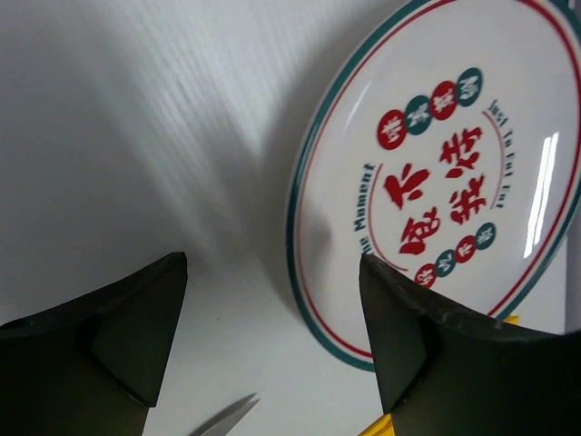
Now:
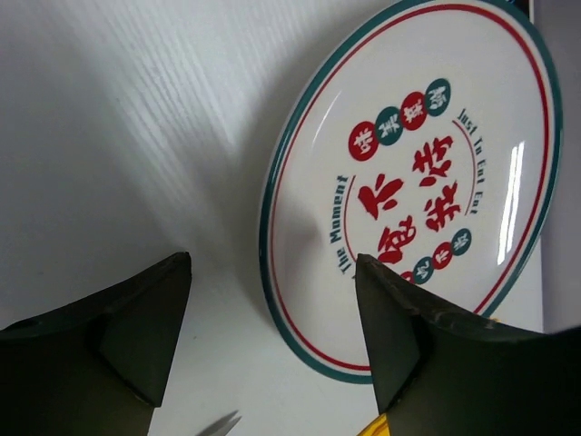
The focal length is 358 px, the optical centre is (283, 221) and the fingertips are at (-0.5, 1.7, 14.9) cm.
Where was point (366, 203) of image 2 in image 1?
[391, 193]
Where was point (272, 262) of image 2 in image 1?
[298, 250]
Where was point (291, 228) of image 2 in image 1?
[316, 216]
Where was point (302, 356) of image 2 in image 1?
[326, 345]
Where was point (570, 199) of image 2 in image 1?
out of view
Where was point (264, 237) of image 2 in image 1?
[291, 224]
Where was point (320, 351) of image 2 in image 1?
[344, 340]
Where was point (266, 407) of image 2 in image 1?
[285, 391]
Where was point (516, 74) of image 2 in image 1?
[551, 64]
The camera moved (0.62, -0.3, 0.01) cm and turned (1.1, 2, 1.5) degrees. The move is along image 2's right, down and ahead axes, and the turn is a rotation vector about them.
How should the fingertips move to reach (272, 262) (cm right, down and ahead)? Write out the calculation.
Same point in image 1: (298, 250)
Lens distortion: small
Corrected for the turn = (298, 250) rotated by (-1.1, -2, -1.5) degrees = (286, 257)
Parallax in x = 286 - 272 = 14 px
Pixels from centre = 286 - 283 = 3 px
Depth = (focal length × move right - pixels from centre × move ahead) / parallax = (358 × 0.62 - 3 × 0.01) / 14 = (221.96 - 0.03) / 14 = 221.93 / 14 = 15.9 cm
Right of the camera = (x - centre x) × depth / focal length = (272 - 283) × 15.9 / 358 = -0.5 cm
Down from the camera = (y - centre y) × depth / focal length = (262 - 221) × 15.9 / 358 = 1.8 cm
Offset = (right, down, depth) - fingertips = (-0.5, 1.8, 15.9) - (-0.5, 1.7, 14.9) = (0.0, 0.1, 1.0) cm
Is that point where the fingertips would close? yes
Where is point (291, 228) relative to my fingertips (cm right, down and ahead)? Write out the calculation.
Same point in image 1: (316, 216)
Lens distortion: small, but the shift is too small to rely on once the turn is undone
Estimated depth ≈ 17.0 cm
Right of the camera = (x - centre x) × depth / focal length = (291 - 283) × 17.0 / 358 = 0.4 cm
Down from the camera = (y - centre y) × depth / focal length = (228 - 221) × 17.0 / 358 = 0.3 cm
Offset = (right, down, depth) - fingertips = (0.4, 0.3, 17.0) - (-0.5, 1.7, 14.9) = (0.9, -1.4, 2.1) cm
Is that point where the fingertips would close? no
